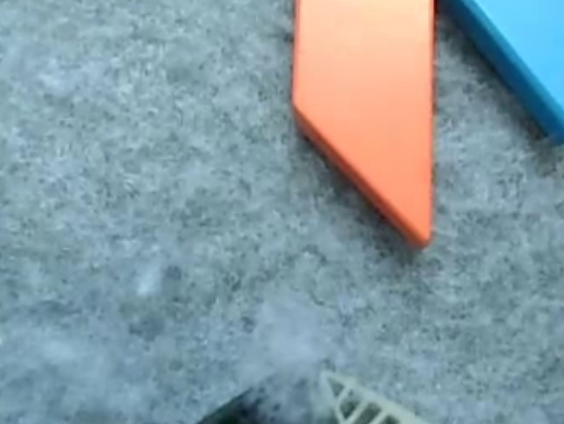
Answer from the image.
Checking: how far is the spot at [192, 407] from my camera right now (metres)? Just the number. 0.135
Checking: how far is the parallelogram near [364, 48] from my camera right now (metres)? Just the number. 0.138
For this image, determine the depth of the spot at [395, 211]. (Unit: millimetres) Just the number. 131
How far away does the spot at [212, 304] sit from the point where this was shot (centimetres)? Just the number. 13.9
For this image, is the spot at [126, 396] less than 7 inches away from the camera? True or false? true
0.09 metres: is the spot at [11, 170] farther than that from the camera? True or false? true
